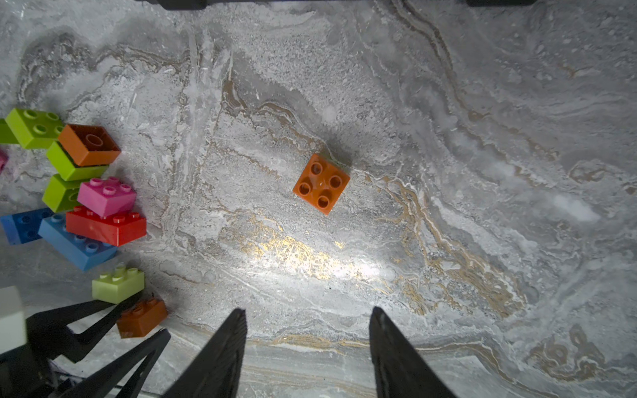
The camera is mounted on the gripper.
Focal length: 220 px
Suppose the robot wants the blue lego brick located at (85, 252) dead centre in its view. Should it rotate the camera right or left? left
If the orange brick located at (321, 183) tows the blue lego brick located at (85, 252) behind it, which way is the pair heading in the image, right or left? right
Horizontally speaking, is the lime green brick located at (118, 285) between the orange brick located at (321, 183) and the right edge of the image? no
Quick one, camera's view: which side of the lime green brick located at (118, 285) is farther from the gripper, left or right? left
